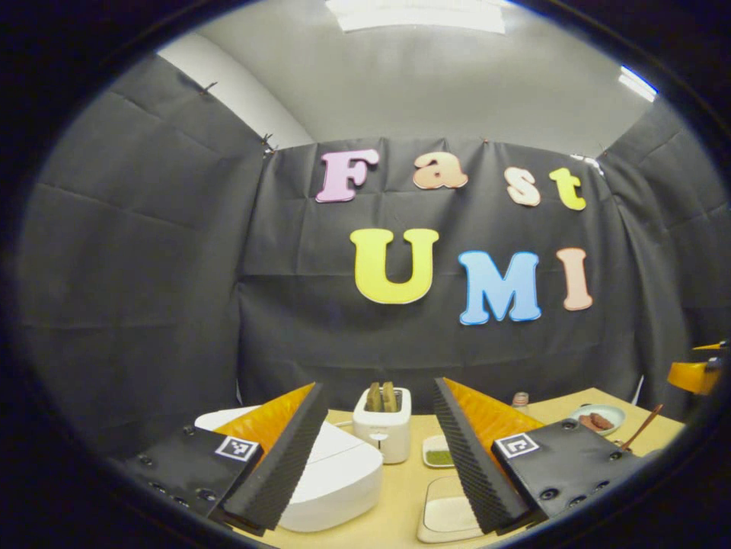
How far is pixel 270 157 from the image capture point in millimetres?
1244

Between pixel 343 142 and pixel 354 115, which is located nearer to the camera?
pixel 343 142

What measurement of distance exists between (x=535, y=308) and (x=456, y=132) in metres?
2.711

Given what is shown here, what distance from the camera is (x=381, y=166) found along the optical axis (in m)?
1.086

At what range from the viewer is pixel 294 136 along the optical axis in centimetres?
260.2

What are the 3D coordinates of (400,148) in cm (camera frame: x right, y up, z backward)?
(17.2, 74.4, -109.6)

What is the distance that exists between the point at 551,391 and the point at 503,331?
39.6 cm

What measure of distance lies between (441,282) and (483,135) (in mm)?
2673

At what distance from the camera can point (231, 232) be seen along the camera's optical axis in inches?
39.83

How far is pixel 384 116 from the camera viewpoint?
7.903 ft

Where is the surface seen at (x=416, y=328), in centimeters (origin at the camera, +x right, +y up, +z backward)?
(19.0, -22.7, -87.0)

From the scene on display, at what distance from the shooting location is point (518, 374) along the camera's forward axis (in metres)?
0.724

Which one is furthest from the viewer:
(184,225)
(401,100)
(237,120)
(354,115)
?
(354,115)

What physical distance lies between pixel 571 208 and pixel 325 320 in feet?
4.298

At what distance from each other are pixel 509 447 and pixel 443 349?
84.0 centimetres

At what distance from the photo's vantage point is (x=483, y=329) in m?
0.811

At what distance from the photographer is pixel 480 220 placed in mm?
925

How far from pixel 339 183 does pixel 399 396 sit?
104.7 centimetres

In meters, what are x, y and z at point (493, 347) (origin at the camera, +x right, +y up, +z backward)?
(0.478, -0.310, -0.782)

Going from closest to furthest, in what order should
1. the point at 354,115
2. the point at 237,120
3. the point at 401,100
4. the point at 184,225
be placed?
the point at 184,225 < the point at 237,120 < the point at 401,100 < the point at 354,115

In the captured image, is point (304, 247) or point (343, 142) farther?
point (343, 142)

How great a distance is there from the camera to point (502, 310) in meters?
0.816
